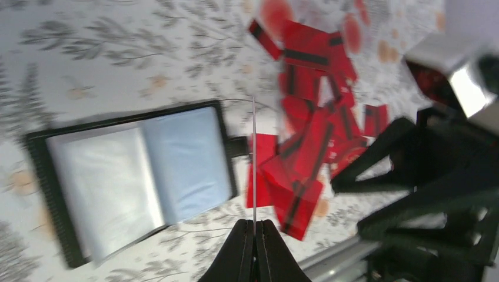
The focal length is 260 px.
Is the card holder at pixel [137, 135] too wide to grasp if the fingers open to 20 cm?
=> Nope.
From the camera's view, does the red credit card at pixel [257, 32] sit to the right or to the left of the card holder at pixel [137, 135]?
=> right
The red credit card doesn't move. Which direction in the frame, up or down, does the card holder at pixel [137, 135] have to travel to reach it?
=> up
